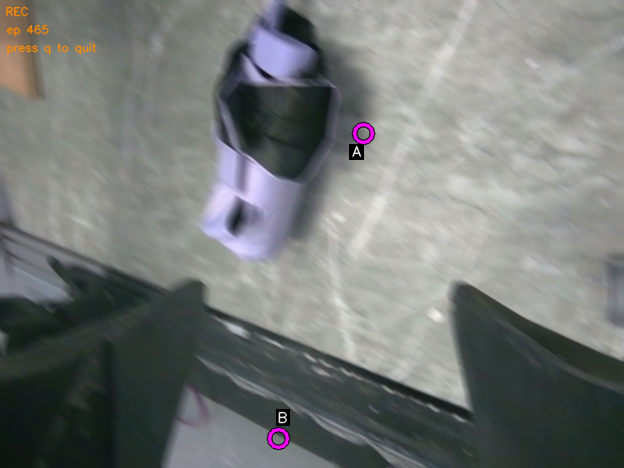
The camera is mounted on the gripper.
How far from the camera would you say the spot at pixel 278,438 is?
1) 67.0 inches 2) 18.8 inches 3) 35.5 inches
2
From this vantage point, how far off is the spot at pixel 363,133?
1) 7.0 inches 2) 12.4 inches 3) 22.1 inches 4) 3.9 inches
2
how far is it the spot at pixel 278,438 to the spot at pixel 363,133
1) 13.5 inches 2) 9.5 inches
1
